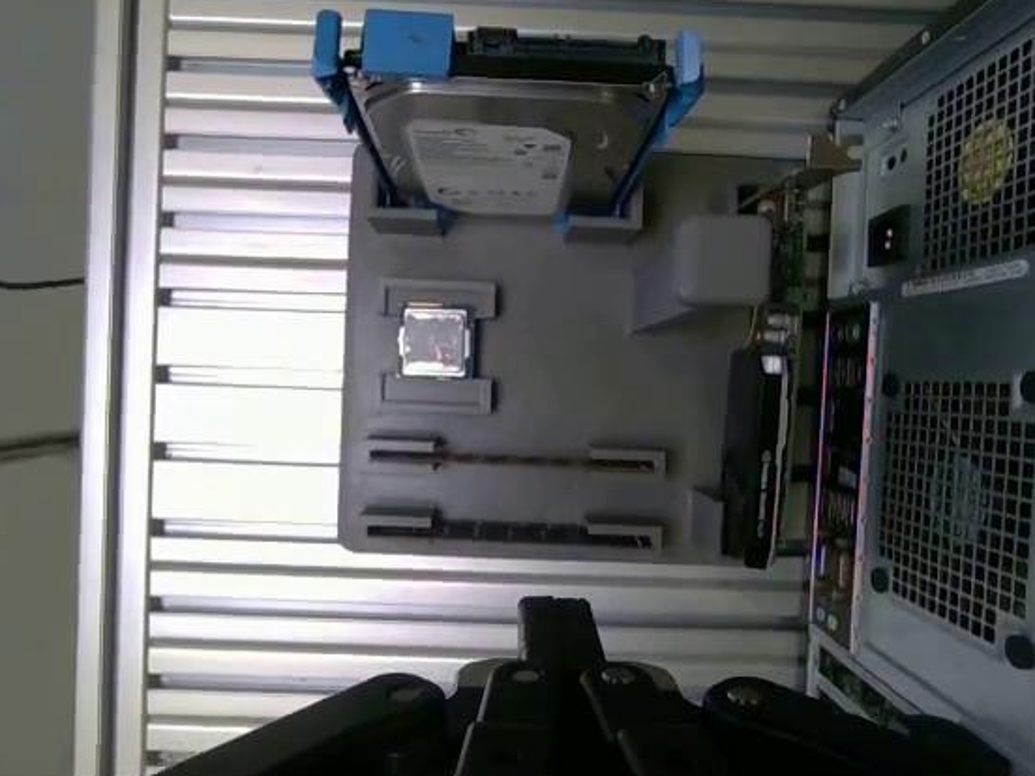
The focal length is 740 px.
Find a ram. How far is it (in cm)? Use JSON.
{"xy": [512, 531], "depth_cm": 36.9}
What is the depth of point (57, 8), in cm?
117.6
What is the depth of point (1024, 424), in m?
0.230
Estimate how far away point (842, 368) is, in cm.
34.8
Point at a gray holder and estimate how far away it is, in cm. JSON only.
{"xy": [540, 405], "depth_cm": 36.9}
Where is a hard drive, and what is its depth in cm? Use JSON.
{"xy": [499, 143], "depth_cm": 26.6}
